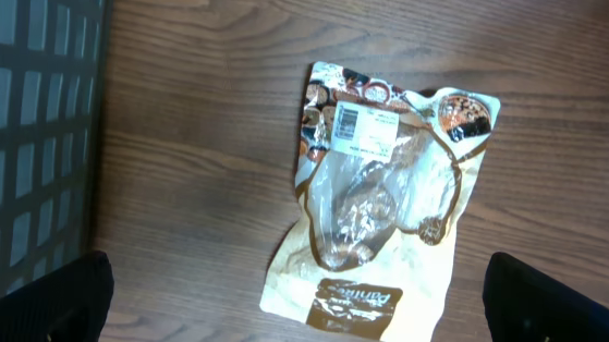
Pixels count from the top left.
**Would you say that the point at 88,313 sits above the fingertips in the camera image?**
No.

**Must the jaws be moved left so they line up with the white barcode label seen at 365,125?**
No

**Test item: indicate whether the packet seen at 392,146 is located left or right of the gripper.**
Should be right.

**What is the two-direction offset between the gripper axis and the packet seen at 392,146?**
To line the gripper up with the packet seen at 392,146 in its own frame, it should move 7.9 centimetres to the right and 5.1 centimetres down.

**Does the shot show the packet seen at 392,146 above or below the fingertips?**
In the shot, the packet seen at 392,146 is above the fingertips.

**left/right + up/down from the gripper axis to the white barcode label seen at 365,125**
It's 5.7 centimetres to the right and 3.6 centimetres down in the gripper's frame.

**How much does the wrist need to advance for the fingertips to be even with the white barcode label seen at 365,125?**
That'd be 19.0 centimetres.

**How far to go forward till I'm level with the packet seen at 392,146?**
Around 18.4 centimetres to go.

